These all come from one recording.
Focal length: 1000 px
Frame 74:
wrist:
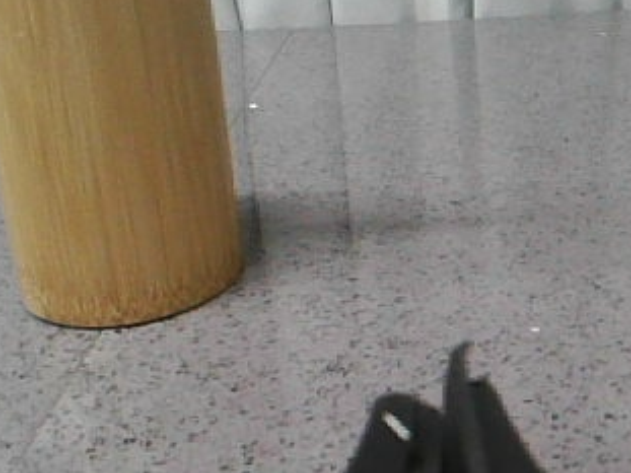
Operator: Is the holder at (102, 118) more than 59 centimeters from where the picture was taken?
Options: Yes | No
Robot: No
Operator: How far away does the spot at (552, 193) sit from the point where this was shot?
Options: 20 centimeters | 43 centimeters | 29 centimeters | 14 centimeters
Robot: 43 centimeters
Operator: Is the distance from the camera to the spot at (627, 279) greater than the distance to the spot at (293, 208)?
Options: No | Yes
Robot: No
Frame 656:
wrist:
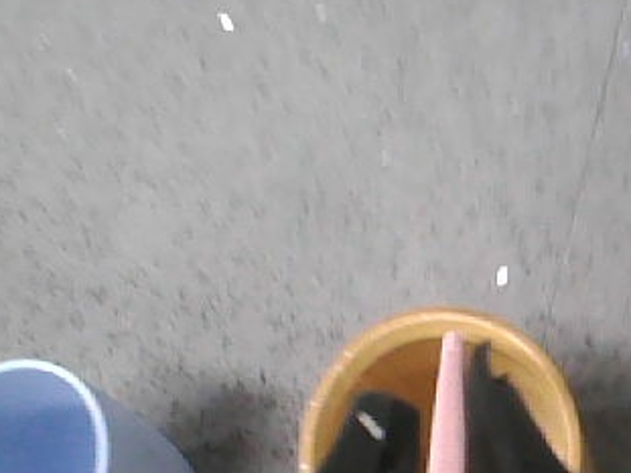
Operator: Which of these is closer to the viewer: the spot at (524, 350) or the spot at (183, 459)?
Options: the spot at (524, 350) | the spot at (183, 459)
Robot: the spot at (524, 350)
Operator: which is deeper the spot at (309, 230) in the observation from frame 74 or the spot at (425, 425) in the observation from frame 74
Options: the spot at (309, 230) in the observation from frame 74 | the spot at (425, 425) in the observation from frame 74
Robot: the spot at (309, 230) in the observation from frame 74
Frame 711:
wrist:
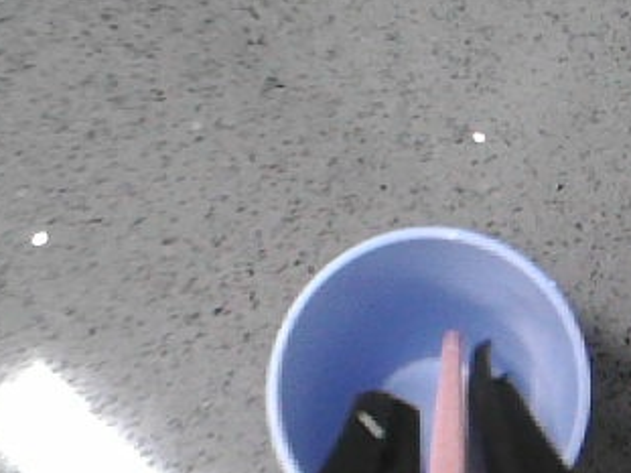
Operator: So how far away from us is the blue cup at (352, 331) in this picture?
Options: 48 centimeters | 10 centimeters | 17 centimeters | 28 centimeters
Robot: 28 centimeters
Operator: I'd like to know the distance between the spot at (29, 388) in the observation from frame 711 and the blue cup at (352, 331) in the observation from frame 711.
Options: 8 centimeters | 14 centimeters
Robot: 14 centimeters
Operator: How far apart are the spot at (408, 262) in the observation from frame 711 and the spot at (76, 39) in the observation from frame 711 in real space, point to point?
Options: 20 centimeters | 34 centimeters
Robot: 20 centimeters
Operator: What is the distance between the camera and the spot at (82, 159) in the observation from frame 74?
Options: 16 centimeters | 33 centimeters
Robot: 33 centimeters
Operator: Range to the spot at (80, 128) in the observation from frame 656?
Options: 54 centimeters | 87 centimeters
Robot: 54 centimeters
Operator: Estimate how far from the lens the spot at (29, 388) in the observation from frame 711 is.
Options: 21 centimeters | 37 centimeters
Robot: 37 centimeters
